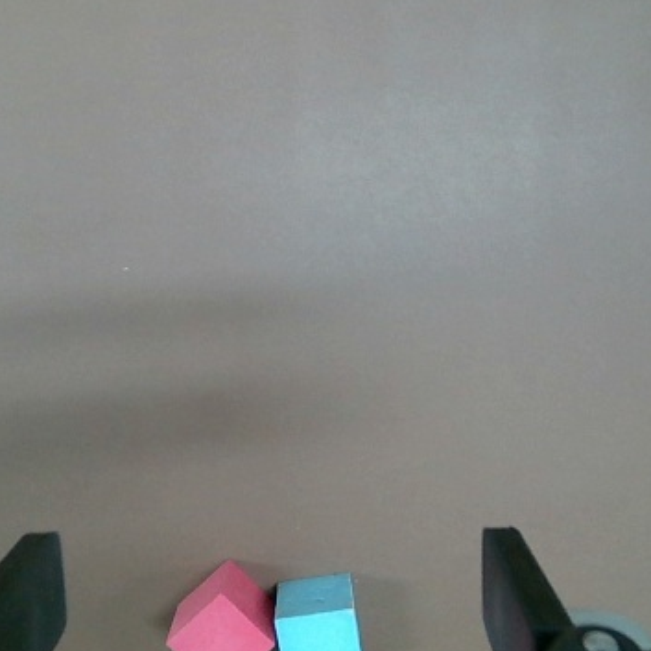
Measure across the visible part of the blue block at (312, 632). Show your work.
Real size ≈ 6.2 cm
Edge pixels: (277, 637), (357, 626)
Size in the image = sqrt((357 - 277)^2 + (637 - 626)^2) = 81 px
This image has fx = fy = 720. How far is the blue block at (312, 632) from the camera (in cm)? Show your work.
Depth = focal length * real size / size in the image = 720 * 6.2 / 81 = 55.1 cm
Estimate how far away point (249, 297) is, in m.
0.577
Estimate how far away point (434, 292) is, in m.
0.581
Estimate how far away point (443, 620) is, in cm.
60.3
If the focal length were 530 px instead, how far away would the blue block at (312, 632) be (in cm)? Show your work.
Depth = focal length * real size / size in the image = 530 * 6.2 / 81 = 40.6 cm
